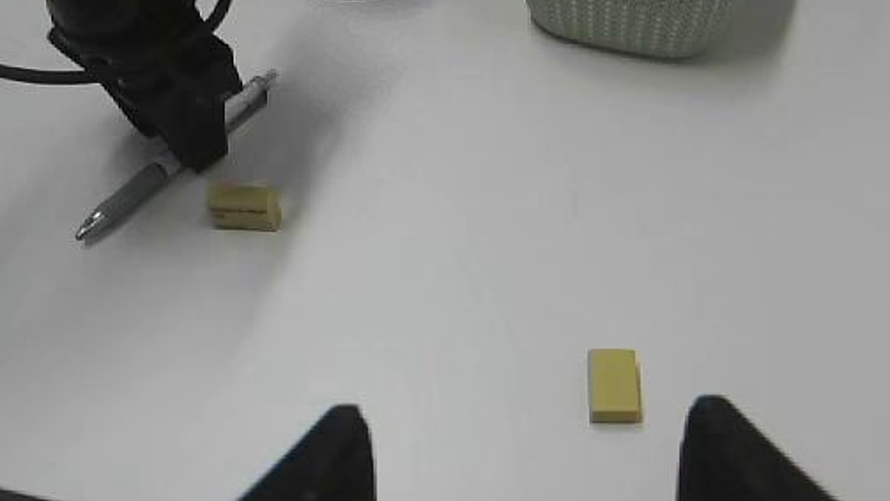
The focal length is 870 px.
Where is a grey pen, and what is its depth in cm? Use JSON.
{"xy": [250, 100], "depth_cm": 48.7}
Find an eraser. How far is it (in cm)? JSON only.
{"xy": [613, 369], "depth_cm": 38.1}
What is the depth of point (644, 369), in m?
0.394
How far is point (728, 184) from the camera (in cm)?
46.6
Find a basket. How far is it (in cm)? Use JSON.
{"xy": [667, 2], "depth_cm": 48.8}
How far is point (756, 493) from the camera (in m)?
0.092
